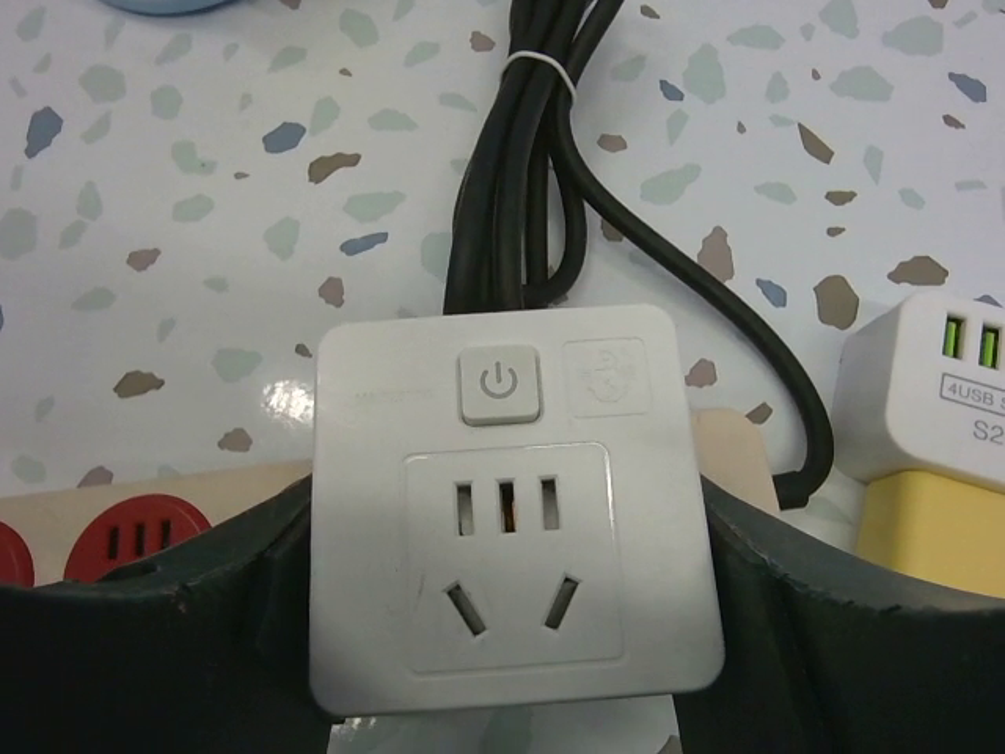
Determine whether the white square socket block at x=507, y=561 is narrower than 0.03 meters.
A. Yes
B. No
B
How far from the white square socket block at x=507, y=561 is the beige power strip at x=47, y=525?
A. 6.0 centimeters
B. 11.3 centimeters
B
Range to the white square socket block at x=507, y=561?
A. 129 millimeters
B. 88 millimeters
B
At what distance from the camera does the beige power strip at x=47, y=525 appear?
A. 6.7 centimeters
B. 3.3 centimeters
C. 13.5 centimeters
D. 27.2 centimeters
C
